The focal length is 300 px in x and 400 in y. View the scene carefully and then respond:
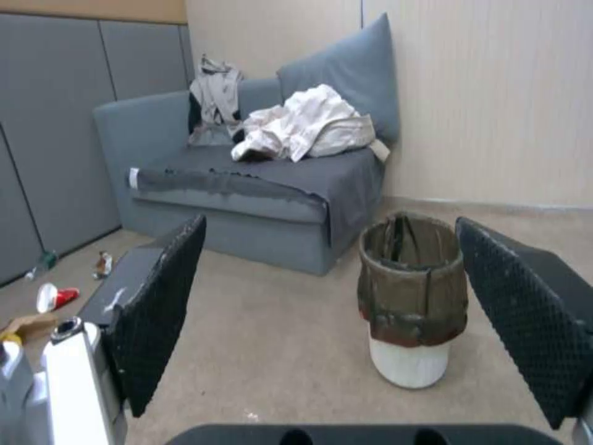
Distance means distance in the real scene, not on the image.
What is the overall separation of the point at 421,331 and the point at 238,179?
32.08 inches

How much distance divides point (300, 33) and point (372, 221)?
91.1 cm

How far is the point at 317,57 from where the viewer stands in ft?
5.10

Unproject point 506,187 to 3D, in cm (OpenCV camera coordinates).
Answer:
(98.9, -14.4, 143.3)

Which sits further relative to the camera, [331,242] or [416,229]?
[331,242]

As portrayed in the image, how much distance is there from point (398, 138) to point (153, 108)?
140.4 cm

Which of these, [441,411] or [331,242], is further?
[331,242]

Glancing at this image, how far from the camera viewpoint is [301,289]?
1097 millimetres

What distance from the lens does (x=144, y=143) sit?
5.754ft

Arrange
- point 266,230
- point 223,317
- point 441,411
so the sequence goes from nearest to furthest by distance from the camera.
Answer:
point 441,411
point 223,317
point 266,230

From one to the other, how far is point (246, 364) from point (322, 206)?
0.45 metres

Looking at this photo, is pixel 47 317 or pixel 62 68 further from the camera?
pixel 62 68

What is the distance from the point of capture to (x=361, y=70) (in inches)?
57.36

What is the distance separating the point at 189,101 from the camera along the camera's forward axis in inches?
77.98

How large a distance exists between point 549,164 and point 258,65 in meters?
1.58

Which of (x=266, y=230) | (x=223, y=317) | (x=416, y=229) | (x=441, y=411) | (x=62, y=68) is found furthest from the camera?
(x=62, y=68)

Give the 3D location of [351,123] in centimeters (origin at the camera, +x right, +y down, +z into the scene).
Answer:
(23.1, -33.6, 130.6)

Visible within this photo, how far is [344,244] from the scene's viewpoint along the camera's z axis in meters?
1.23

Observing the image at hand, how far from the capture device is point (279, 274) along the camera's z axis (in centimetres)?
119.4

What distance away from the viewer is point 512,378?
70.4 cm

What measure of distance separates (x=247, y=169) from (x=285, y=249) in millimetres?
310

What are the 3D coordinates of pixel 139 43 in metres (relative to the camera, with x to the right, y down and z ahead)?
(-0.980, -0.857, 1.866)

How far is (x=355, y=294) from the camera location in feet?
3.41
